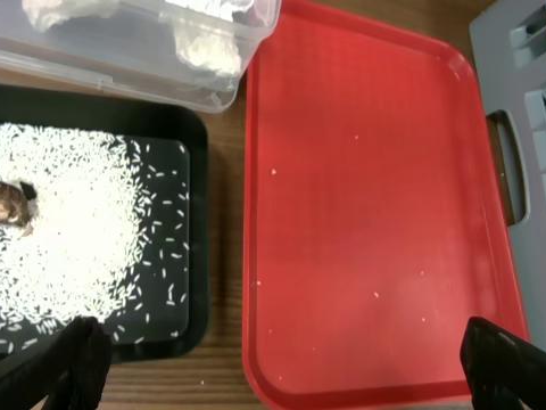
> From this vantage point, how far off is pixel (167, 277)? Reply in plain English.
Pixel (167, 277) sits about 29 cm away.
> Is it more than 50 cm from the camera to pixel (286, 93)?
No
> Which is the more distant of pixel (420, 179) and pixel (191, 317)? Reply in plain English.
Pixel (420, 179) is further.
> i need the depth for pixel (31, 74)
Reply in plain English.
About 31 cm.
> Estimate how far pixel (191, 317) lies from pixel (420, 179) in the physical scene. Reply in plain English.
Around 27 cm, point to point.
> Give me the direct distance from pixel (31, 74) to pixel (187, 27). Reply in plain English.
The distance is about 15 cm.
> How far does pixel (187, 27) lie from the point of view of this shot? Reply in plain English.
Somewhere near 26 cm.
